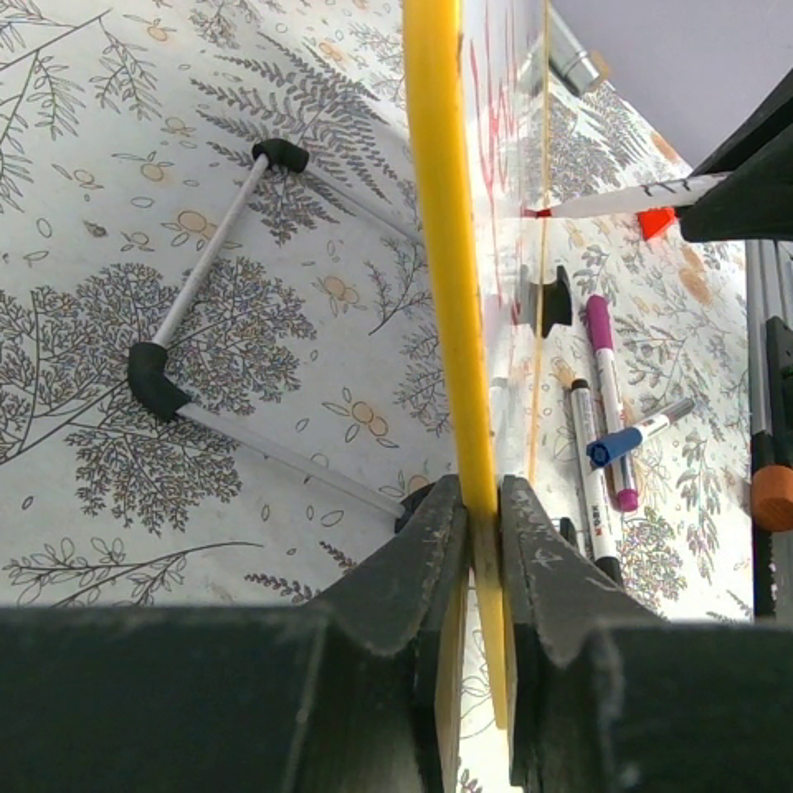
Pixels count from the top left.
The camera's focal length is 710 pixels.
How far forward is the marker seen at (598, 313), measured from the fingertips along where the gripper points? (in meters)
Roughly 0.227 m
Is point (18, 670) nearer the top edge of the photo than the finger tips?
No
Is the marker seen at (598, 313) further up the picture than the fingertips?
Yes
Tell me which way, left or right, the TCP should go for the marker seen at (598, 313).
Right
